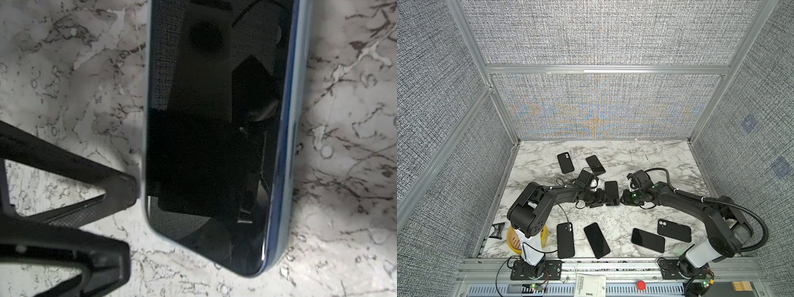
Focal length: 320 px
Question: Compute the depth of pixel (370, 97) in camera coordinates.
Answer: 4.2 inches.

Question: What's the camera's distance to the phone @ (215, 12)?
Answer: 5.1 inches.

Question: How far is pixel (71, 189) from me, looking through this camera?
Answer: 8.5 inches.

